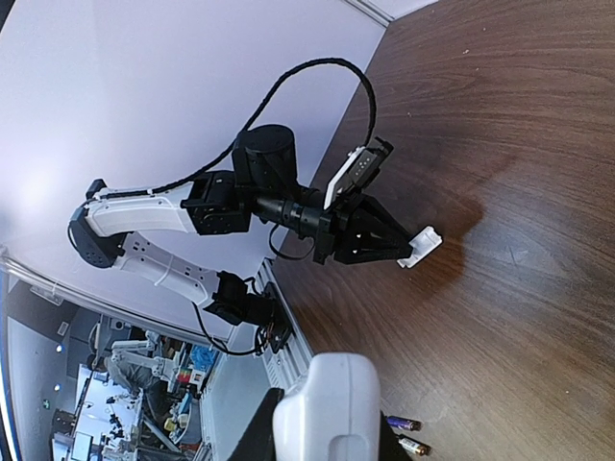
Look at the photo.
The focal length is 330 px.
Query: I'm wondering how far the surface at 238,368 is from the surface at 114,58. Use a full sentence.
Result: The distance of the surface at 114,58 from the surface at 238,368 is about 31.8 inches.
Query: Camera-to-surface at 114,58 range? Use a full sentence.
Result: The range from the camera to the surface at 114,58 is 23.3 inches.
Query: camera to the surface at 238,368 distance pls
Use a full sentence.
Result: Seen from the camera, the surface at 238,368 lies at a depth of 29.4 inches.
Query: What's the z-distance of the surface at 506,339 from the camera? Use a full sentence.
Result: The surface at 506,339 sits 9.2 inches from the camera.
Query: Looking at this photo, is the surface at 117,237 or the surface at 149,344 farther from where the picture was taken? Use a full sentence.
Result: Between the surface at 117,237 and the surface at 149,344, the greater distance from the camera belongs to the surface at 149,344.
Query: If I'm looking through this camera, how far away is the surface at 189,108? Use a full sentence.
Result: The surface at 189,108 is at a depth of 26.9 inches.
